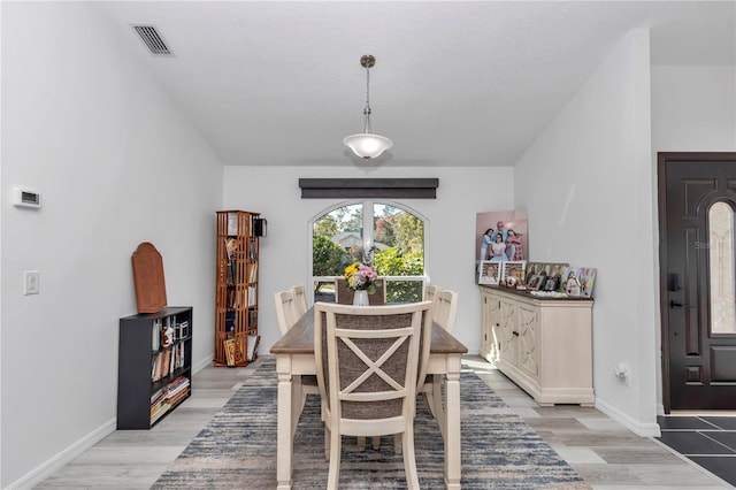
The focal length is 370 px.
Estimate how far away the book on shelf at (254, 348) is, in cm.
457.0
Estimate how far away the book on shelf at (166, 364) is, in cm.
300.6
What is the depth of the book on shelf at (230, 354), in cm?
432.8
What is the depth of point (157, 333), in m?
2.840
